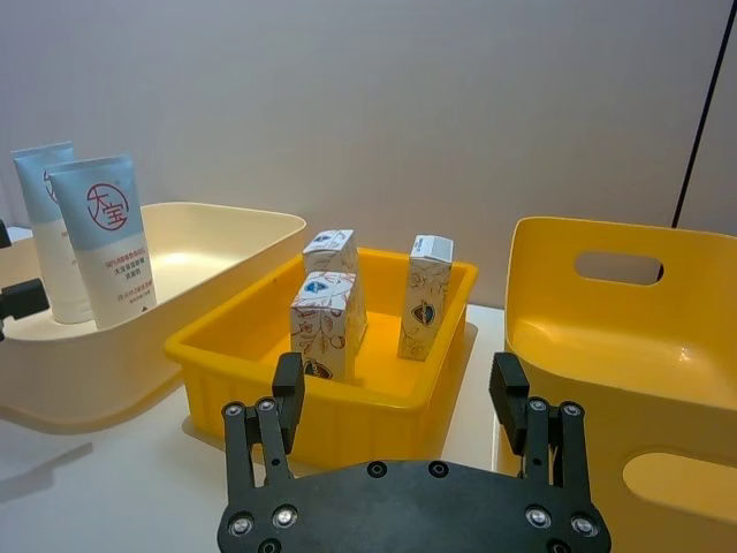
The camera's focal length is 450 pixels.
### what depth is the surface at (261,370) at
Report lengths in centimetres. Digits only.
26.9

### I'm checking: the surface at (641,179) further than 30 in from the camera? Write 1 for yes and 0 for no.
0

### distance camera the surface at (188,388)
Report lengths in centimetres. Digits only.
30.6

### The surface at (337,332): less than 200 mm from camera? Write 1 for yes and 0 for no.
0

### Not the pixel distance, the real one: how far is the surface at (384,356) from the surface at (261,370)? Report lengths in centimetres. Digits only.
16.8

